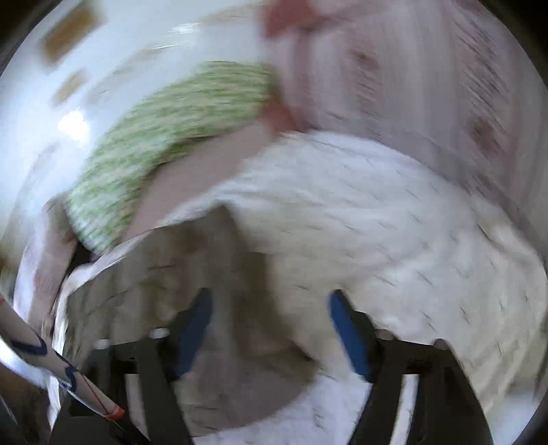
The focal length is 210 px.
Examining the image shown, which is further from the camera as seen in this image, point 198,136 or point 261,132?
point 261,132

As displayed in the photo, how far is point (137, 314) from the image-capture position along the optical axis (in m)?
0.22

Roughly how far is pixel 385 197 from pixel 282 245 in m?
0.19

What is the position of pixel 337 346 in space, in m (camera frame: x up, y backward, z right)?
(-0.121, -0.197, 0.073)

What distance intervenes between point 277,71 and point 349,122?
324mm

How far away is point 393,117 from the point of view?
299 mm

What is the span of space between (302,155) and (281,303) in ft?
1.18

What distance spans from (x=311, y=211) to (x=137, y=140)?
452 millimetres

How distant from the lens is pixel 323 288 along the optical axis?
0.832 feet

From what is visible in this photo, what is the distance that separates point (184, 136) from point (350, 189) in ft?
1.31

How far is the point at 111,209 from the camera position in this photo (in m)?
0.48

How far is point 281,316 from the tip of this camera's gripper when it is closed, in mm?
138

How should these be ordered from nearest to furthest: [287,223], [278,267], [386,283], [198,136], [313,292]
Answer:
1. [386,283]
2. [313,292]
3. [278,267]
4. [287,223]
5. [198,136]

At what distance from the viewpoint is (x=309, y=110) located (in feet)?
1.74

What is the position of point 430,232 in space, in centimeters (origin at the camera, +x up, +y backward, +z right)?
(0.4, -22.8, 21.8)

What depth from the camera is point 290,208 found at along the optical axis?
0.37m

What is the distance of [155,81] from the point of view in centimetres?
56.0

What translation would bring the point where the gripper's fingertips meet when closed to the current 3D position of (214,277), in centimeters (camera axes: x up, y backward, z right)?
(-1.1, -10.1, -6.4)

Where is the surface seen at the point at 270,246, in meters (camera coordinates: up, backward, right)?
(-0.018, -0.332, 0.000)

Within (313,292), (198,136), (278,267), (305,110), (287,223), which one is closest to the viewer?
(313,292)

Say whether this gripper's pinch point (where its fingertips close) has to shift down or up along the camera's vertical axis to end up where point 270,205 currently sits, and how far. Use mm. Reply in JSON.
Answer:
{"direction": "up", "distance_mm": 94}

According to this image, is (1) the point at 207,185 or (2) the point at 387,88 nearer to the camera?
(2) the point at 387,88

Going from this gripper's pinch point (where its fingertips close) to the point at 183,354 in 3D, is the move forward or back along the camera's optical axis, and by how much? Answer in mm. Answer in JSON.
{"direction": "back", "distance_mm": 63}

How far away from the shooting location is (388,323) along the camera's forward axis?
0.609ft

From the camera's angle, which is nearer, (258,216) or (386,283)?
(386,283)

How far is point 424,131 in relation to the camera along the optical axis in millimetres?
249

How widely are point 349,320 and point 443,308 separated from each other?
0.582 ft
